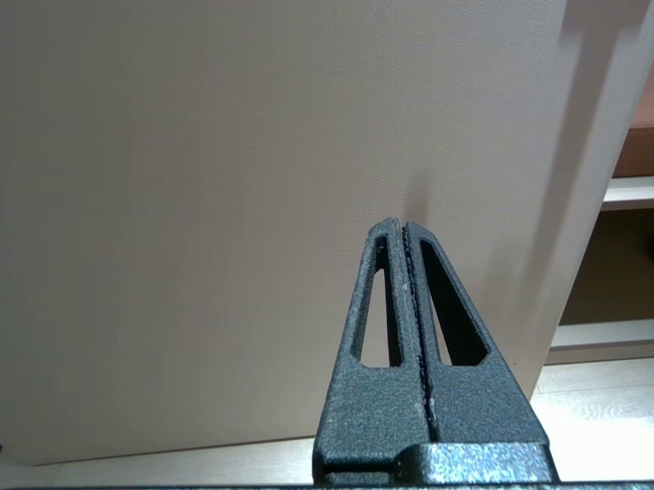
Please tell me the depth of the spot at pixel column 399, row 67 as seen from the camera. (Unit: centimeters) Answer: 40.9
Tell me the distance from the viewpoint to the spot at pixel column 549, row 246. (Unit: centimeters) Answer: 55.4
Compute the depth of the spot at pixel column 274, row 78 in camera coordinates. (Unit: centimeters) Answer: 41.3
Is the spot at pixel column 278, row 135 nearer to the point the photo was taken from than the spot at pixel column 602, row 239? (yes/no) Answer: yes
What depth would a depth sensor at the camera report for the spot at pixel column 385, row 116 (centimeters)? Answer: 43.7
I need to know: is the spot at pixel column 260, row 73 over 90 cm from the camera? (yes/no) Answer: no
